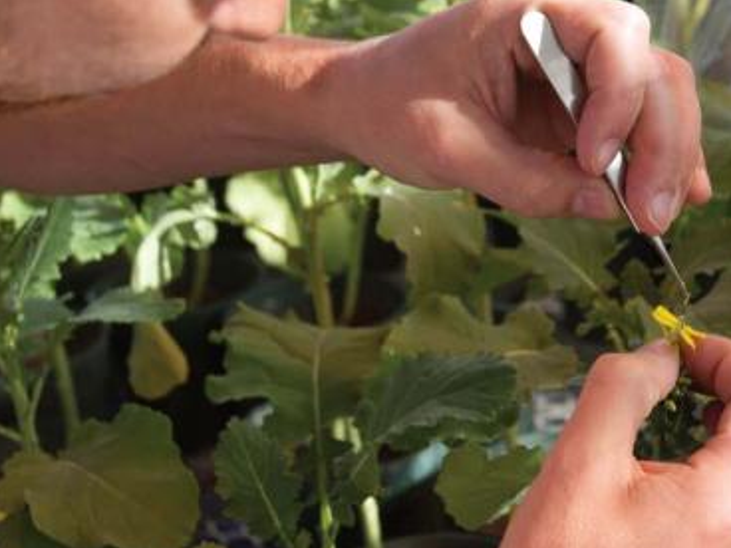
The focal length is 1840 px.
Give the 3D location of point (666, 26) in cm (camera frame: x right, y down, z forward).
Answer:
(20, -17, 122)

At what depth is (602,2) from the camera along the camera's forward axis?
0.80 metres

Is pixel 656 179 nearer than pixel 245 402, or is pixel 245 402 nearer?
pixel 656 179

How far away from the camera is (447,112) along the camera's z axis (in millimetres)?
922

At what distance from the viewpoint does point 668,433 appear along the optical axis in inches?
33.2

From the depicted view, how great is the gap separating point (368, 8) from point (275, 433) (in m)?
0.34

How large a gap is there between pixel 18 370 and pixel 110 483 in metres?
0.28

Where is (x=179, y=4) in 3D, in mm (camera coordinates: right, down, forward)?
(-75, -109, 741)

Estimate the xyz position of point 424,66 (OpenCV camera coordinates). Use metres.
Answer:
(0.03, -0.10, 0.92)

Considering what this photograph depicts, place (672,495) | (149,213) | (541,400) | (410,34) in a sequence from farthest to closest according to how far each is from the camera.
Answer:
(149,213)
(541,400)
(410,34)
(672,495)

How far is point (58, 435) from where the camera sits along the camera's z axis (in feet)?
5.87

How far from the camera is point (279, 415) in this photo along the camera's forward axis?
3.94 ft

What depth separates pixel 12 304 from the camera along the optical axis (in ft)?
4.37

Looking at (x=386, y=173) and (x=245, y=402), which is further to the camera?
(x=245, y=402)

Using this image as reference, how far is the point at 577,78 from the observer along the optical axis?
2.69ft

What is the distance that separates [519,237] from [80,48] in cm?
71

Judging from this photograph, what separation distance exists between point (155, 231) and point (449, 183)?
72cm

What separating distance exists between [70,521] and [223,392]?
13 centimetres

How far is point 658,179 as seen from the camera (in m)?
0.83

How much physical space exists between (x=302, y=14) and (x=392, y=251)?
2.11ft

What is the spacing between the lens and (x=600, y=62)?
80cm

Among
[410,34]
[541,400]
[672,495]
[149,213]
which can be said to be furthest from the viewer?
[149,213]

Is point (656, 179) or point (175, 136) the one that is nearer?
point (656, 179)
